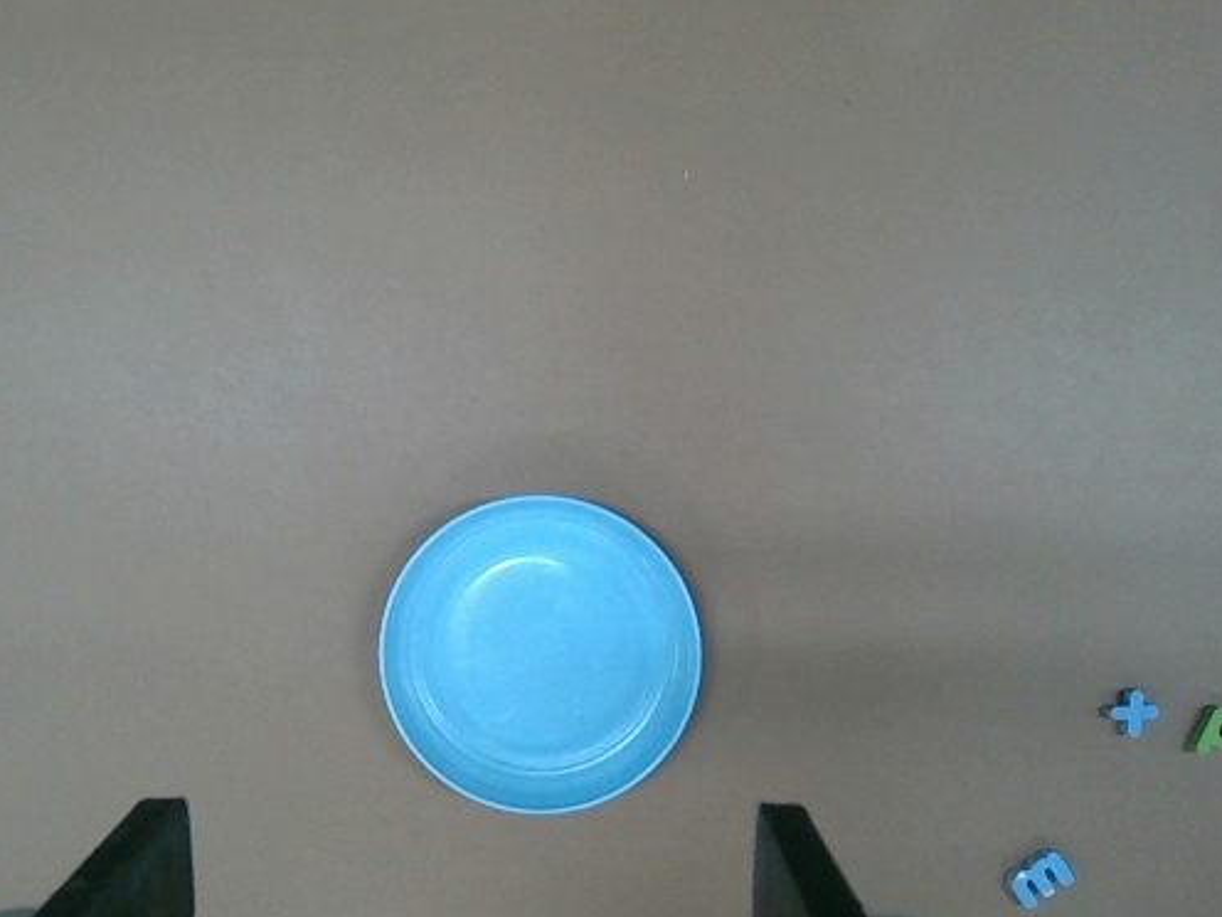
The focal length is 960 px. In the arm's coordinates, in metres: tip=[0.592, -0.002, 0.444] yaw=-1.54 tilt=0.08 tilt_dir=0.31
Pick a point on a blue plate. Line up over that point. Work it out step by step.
Blue plate: pixel (538, 654)
Spot straight below the gripper: (535, 588)
Error right in the image ≈ 0.001 m
Error up in the image ≈ -0.042 m
Image right, in the arm's axes = (cos(yaw), sin(yaw)) = (cos(-1.54), sin(-1.54)) = (0.031, -1.000)
Image up, in the arm's axes = (-sin(yaw), cos(yaw)) = (1.000, 0.031)
Move = error right × image right + error up × image up = 0.001 × (0.031, -1.000) + (-0.042) × (1.000, 0.031) = (-0.042, -0.002) m
New position = tip + move = (0.592, -0.002) + (-0.042, -0.002) = (0.550, -0.004) m
Length of the move = √((-0.042)² + (-0.002)²) = 0.042 m
Lined up already (within 0.02 m)? 0.042 ≥ 0.02, so no
